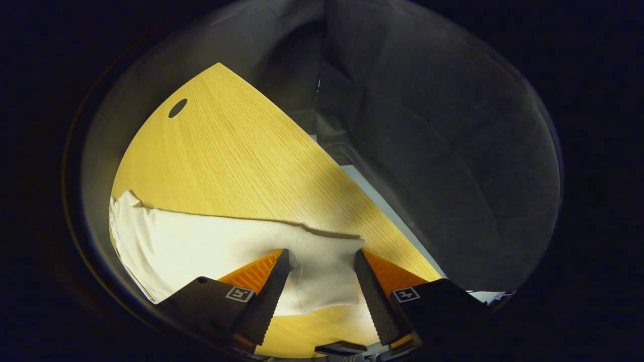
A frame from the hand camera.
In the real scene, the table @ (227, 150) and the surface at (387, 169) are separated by 27.1 inches, point to point.
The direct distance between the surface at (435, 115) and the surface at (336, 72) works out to 15.0 inches.
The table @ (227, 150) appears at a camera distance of 6.6 inches.
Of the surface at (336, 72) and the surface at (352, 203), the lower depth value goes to the surface at (352, 203).
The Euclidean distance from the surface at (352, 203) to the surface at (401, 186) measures 24.8 inches.
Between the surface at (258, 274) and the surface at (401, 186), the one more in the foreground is the surface at (258, 274).
